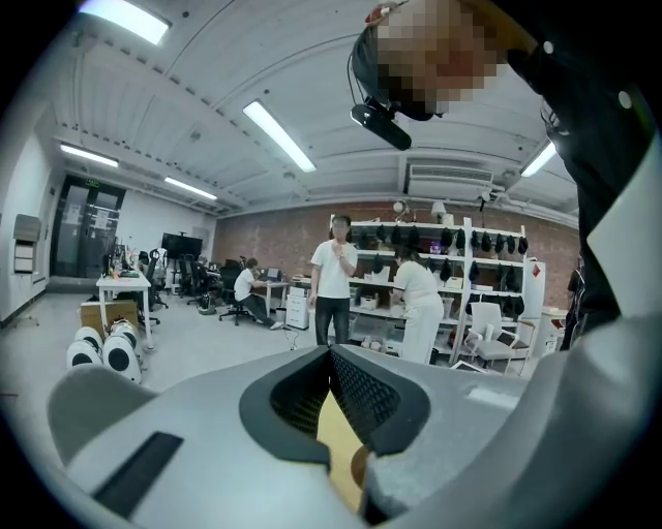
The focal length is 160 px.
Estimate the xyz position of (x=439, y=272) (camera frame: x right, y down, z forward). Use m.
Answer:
(1.449, 0.068, 1.827)

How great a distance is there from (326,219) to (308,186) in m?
0.849

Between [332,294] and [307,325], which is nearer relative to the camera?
[332,294]

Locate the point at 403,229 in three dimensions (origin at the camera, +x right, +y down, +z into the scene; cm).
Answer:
(104.8, -52.6, 205.5)

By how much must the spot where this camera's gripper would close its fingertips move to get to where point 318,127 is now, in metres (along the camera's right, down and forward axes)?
(-0.151, -1.811, 1.470)

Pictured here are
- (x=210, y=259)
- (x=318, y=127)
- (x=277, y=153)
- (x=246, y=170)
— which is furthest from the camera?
(x=210, y=259)

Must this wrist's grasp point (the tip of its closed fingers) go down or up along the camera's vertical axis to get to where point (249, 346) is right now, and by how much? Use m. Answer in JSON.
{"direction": "down", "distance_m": 1.012}

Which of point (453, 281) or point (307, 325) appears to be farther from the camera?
point (307, 325)

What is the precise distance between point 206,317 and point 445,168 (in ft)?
15.082

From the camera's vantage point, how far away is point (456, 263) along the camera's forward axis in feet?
6.648

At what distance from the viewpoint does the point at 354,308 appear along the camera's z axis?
7.340 ft

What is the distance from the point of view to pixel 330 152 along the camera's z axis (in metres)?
2.044

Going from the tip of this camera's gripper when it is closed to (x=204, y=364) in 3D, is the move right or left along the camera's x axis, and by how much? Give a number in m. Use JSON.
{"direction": "left", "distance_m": 1.337}

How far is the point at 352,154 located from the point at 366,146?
0.235 meters

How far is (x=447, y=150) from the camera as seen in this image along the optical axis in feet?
4.952

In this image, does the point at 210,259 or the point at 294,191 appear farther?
the point at 210,259

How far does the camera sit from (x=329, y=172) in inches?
100.61

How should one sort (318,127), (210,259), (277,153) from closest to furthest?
(318,127) < (277,153) < (210,259)

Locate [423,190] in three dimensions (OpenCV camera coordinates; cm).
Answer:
(153.2, -125.1, 218.2)

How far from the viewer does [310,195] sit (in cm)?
327.3

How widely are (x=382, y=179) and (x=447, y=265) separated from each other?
188.6cm

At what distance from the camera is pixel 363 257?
2.537m

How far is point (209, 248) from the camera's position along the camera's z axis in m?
4.265

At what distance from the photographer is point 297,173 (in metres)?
2.654

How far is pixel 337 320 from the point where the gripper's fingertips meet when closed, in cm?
168.3

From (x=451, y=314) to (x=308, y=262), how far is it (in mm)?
2689

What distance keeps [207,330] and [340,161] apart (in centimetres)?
340.6
